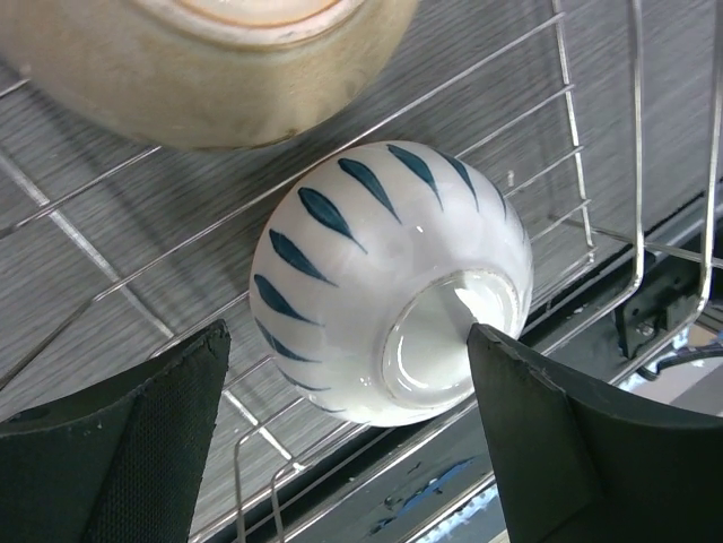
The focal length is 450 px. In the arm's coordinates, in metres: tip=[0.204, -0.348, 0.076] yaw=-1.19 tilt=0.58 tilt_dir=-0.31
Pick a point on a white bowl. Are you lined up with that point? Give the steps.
White bowl: at (392, 249)
Going straight down, the gripper lands at: (352, 328)
Offset right in the picture ≈ 0.006 m
Offset up in the picture ≈ 0.032 m
Picture right, in the arm's axes = (cos(yaw), sin(yaw)) = (cos(-1.19), sin(-1.19)) = (0.372, -0.928)
Picture up, in the arm's axes = (-sin(yaw), cos(yaw)) = (0.928, 0.372)
Move = offset right * picture right + offset up * picture up = 0.006 * (0.372, -0.928) + 0.032 * (0.928, 0.372) = (0.032, 0.006) m
Goal = tip + move = (0.204, -0.348) + (0.032, 0.006) = (0.236, -0.342) m
Length of the move = sqrt(0.032^2 + 0.006^2) = 0.033 m
Lined up (within 0.02 m)? 0.033 >= 0.02, so no
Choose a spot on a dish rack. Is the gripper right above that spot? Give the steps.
Dish rack: at (566, 174)
Going straight down, the gripper lands at: (352, 328)
Offset right in the picture ≈ 0.152 m
Offset up in the picture ≈ 0.027 m
Picture right, in the arm's axes = (cos(yaw), sin(yaw)) = (cos(-1.19), sin(-1.19)) = (0.372, -0.928)
Picture up, in the arm's axes = (-sin(yaw), cos(yaw)) = (0.928, 0.372)
Move = offset right * picture right + offset up * picture up = 0.152 * (0.372, -0.928) + 0.027 * (0.928, 0.372) = (0.082, -0.131) m
Goal = tip + move = (0.204, -0.348) + (0.082, -0.131) = (0.286, -0.479) m
Length of the move = sqrt(0.082^2 + (-0.131)^2) = 0.155 m
Lined up (within 0.02 m)? 0.155 >= 0.02, so no
